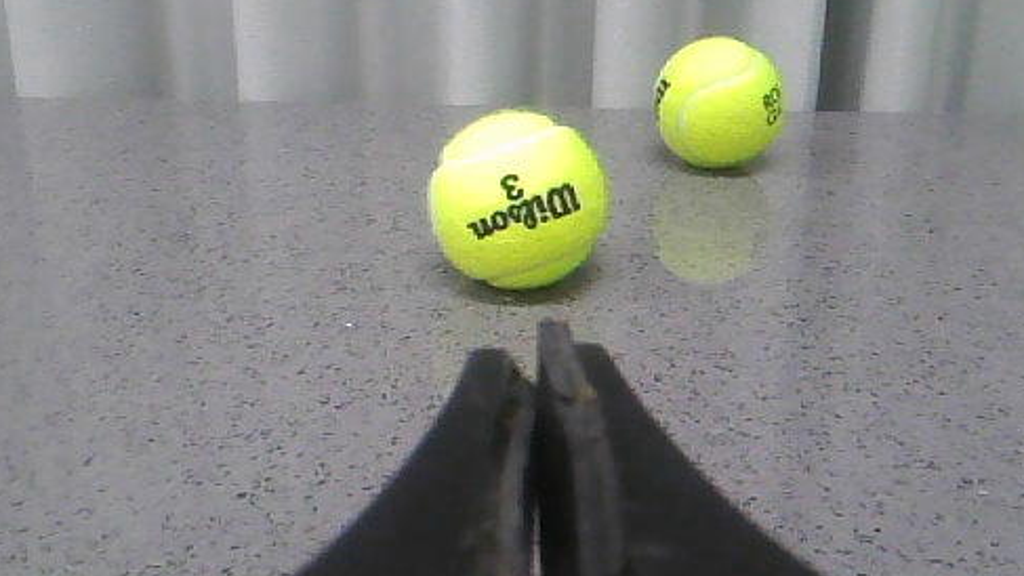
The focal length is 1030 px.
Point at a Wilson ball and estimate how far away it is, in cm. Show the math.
Location: (518, 198)
Opposite edges: (429, 199), (608, 199)
Apparent size = 608 - 429 = 179 px
True size ≈ 6.6 cm
Distance from the camera = focal length · true size / apparent size = 1030 · 6.6 / 179 = 38.0 cm
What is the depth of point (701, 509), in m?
0.076
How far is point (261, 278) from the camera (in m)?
0.404
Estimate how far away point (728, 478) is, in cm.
28.4
